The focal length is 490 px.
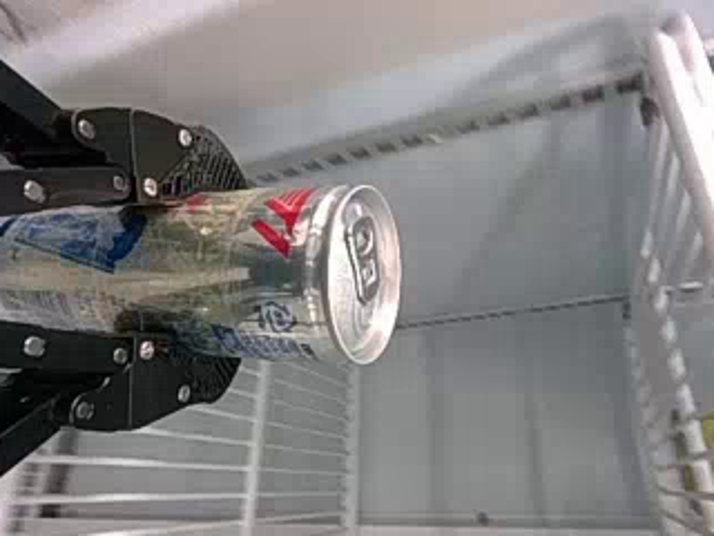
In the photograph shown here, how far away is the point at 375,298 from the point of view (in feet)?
0.509

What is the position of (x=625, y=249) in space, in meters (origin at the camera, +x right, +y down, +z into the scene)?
(0.197, -0.014, 0.338)

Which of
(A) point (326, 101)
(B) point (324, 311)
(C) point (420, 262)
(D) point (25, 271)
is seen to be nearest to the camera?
(B) point (324, 311)

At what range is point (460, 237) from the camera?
332mm

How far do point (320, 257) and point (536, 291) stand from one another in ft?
1.088

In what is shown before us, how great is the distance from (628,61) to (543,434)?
0.355 m

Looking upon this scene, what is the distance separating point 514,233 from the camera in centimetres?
32.4

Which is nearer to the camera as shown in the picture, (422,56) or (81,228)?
(81,228)

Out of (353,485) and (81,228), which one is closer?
(81,228)

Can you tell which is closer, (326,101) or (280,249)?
(280,249)

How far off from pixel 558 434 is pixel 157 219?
1.361 feet

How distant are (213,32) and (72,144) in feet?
0.323

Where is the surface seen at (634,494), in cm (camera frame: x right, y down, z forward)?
(23.9, 19.5, 39.6)

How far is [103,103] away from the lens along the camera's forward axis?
0.764 ft

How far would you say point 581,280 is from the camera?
39.1cm

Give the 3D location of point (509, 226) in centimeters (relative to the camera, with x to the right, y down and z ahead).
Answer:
(10.2, -2.8, 31.6)

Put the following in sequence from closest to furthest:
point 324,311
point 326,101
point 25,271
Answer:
point 324,311 < point 25,271 < point 326,101

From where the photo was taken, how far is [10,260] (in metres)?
0.170

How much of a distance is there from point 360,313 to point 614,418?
38.0 cm

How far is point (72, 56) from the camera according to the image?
0.224 meters

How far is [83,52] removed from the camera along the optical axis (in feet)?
0.729

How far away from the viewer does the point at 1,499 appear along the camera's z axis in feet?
0.690
